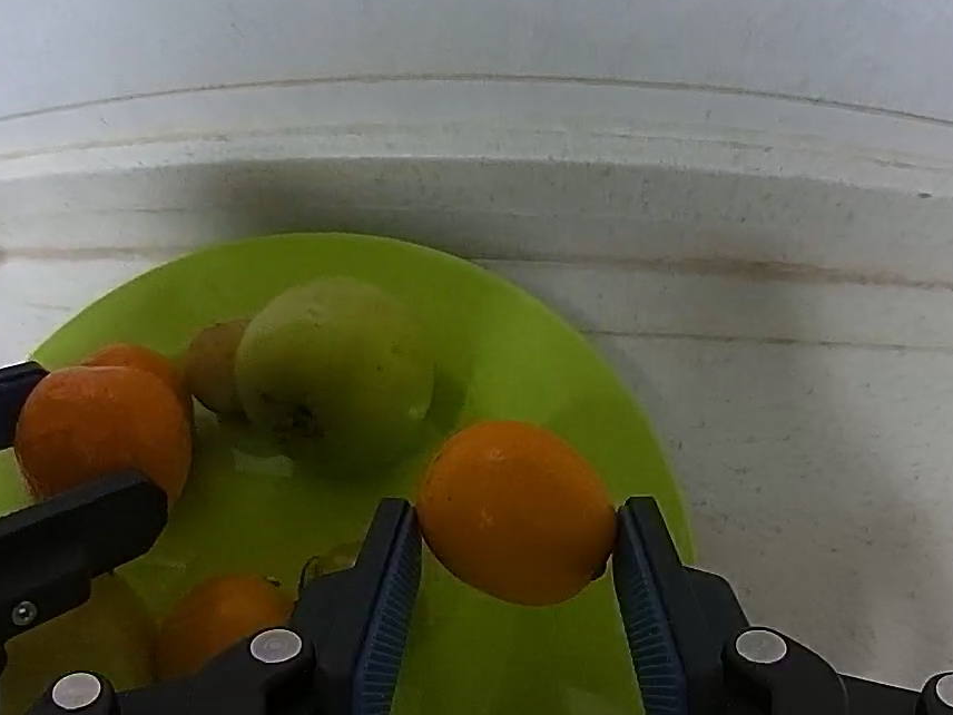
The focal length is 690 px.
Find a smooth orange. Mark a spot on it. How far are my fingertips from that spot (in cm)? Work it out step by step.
Where the fingertips would meet: at (521, 521), depth ~ 12.9 cm
Smooth orange: at (509, 502), depth ~ 11.0 cm
Ahead = object depth - fingertip depth = 11.0 - 12.9 = -1.9 cm
Right of the fingertips ~ -0.2 cm
Down from the fingertips ~ -0.9 cm
Distance = sqrt(ahead**2 + right**2 + down**2) = sqrt((-1.9)**2 + (-0.2)**2 + (-0.9)**2) = 2.1 cm
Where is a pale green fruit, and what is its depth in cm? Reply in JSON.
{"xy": [336, 362], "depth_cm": 15.5}
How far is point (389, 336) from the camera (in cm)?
16.1
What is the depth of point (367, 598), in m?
0.090
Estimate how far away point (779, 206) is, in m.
0.210
